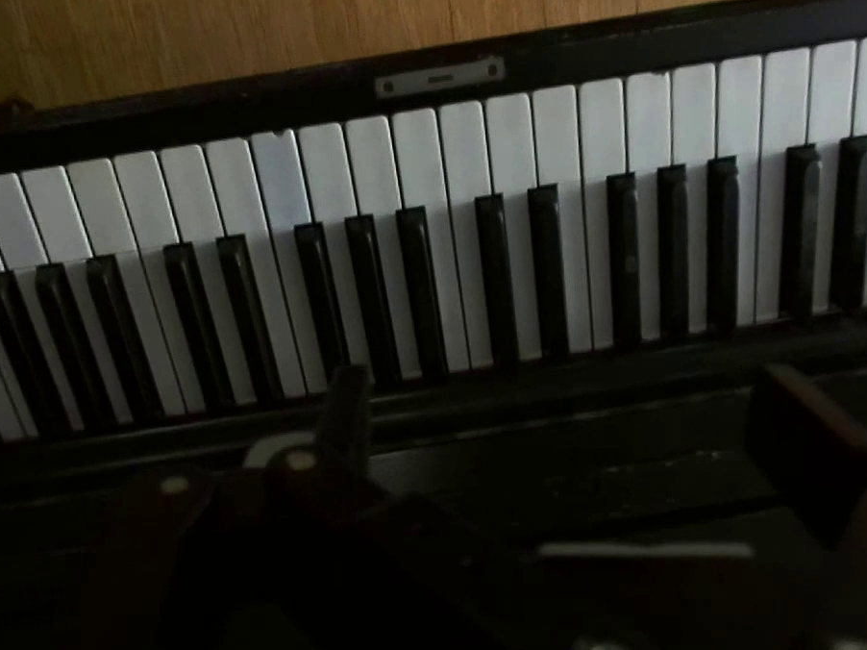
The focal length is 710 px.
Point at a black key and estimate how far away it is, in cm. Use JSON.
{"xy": [412, 216], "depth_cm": 36.7}
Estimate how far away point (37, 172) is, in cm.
35.6
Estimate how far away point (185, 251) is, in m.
0.369
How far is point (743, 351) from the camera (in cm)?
38.7
